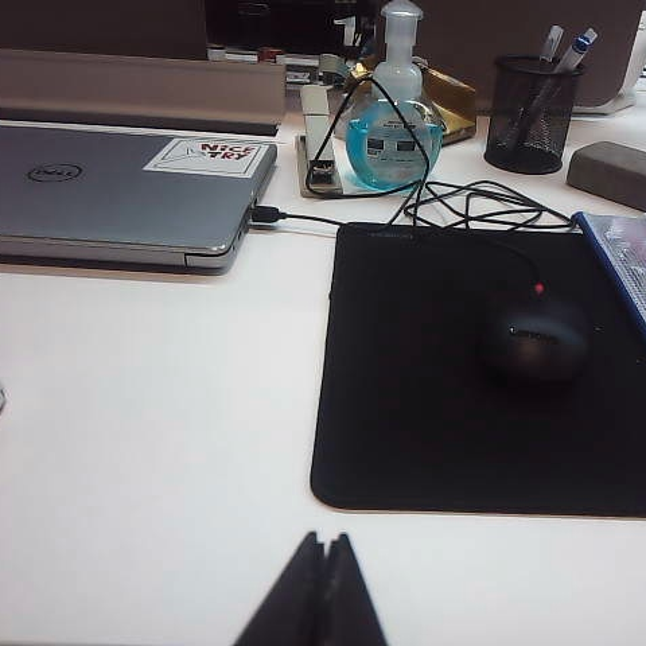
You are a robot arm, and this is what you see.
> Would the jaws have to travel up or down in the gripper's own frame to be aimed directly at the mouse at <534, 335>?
down
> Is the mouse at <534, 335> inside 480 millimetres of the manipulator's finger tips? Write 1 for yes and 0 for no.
1
